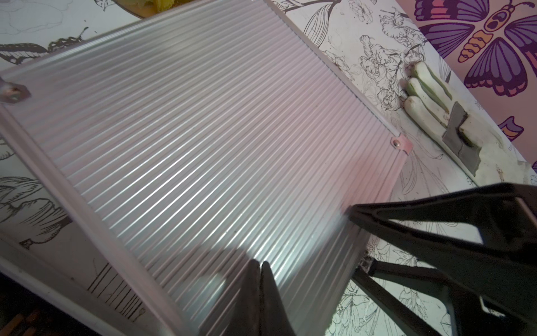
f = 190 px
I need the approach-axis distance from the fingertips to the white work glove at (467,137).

roughly 23.7 centimetres

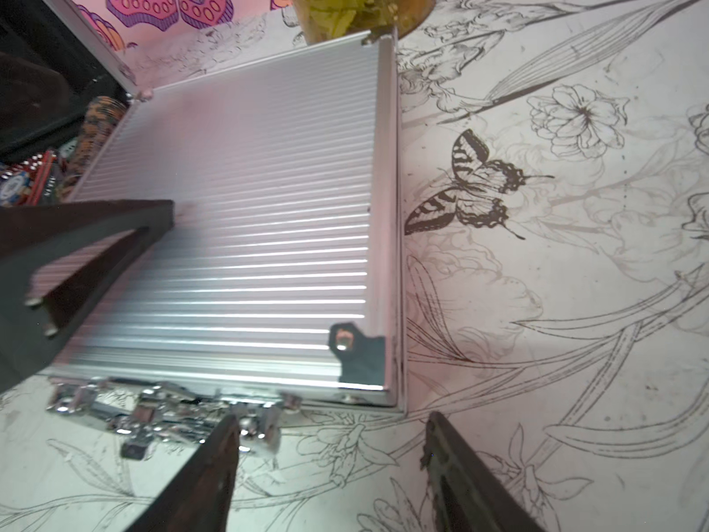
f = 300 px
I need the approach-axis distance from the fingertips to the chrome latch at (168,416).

roughly 2.0 centimetres

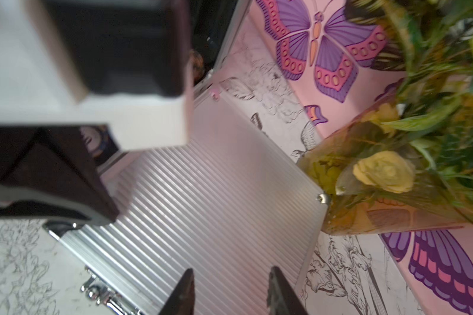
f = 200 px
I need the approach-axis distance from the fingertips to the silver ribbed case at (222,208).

roughly 9.8 centimetres

